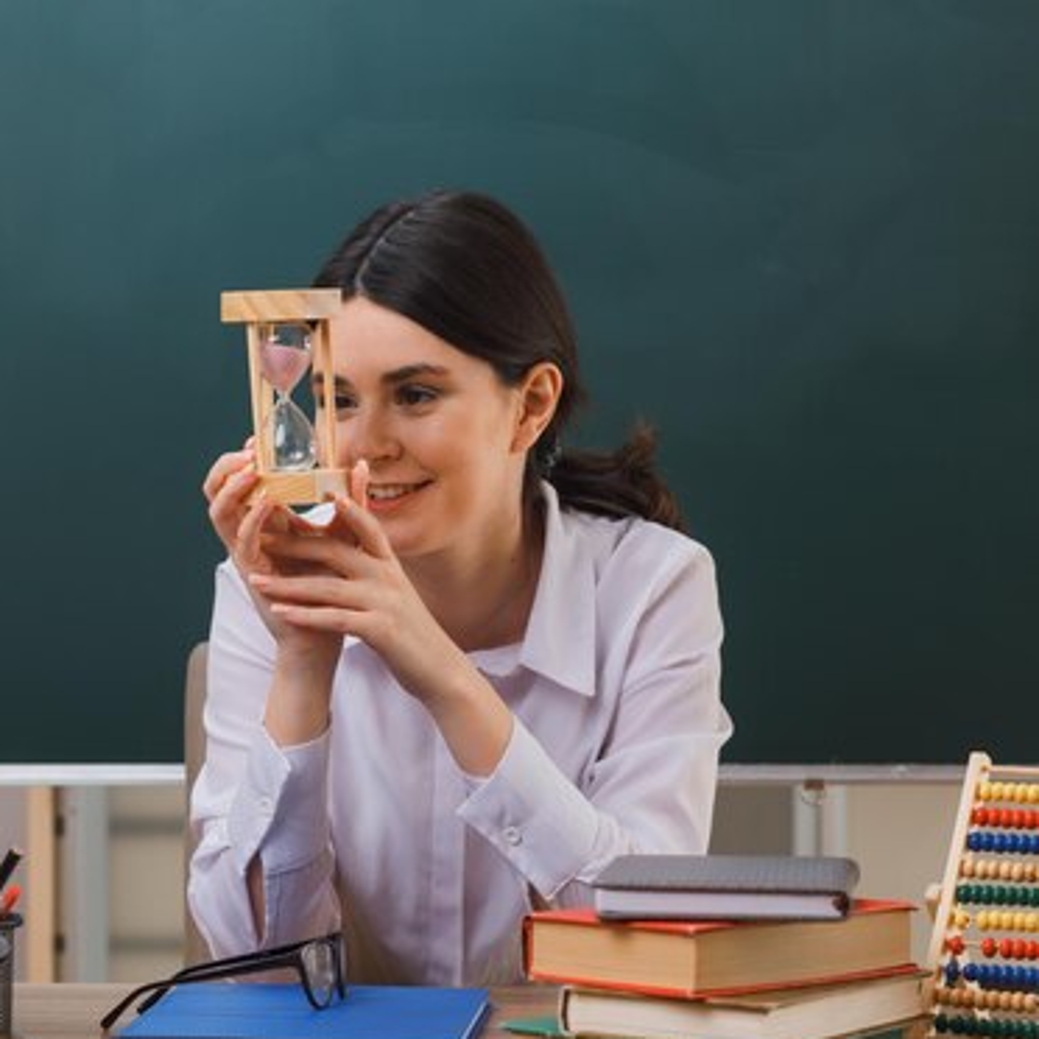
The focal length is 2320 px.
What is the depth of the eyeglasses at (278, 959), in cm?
154.3
